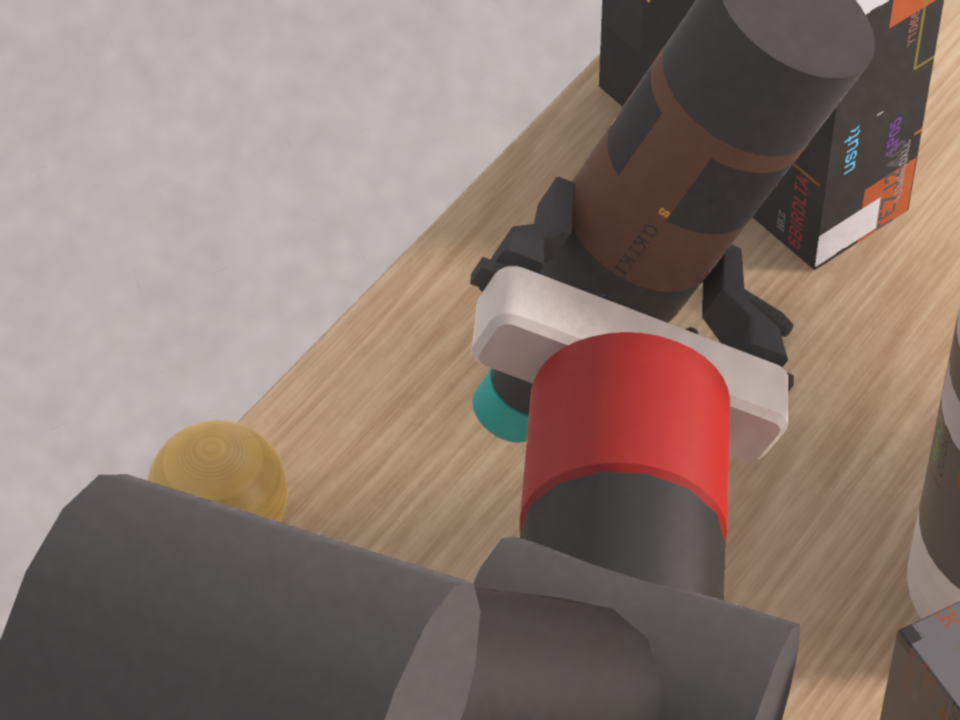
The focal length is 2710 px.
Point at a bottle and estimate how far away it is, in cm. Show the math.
Pixel: (695, 158)
Opposite edges: (635, 89), (770, 192)
Apparent size = √((770 − 635)² + (192 − 89)²) = 170 px
Actual size ≈ 5.9 cm
Distance from the camera = focal length × actual size ÷ apparent size = 2710 × 5.9 ÷ 170 = 94.1 cm
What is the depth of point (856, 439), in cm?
113.5
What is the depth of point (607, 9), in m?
1.224
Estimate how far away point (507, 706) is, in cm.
71.7
